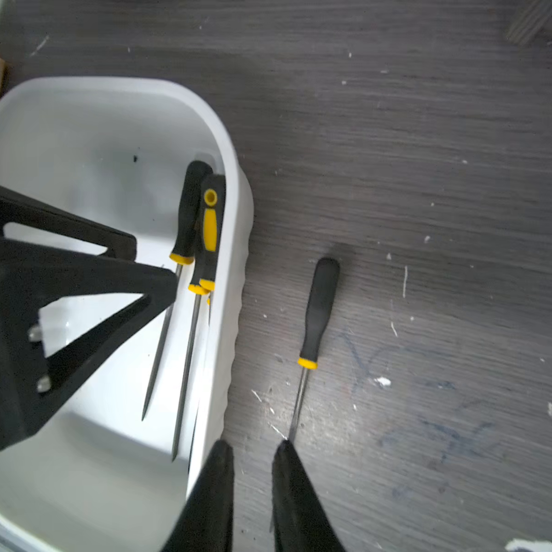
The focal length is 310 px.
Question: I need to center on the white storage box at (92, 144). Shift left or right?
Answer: Left.

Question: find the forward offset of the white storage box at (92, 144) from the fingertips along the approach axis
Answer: Around 0.150 m.

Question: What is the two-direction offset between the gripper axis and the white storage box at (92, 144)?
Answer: Left: 0.108 m / up: 0.071 m.

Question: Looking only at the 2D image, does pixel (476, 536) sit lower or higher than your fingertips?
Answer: Lower.

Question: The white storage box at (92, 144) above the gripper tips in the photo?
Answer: Yes.

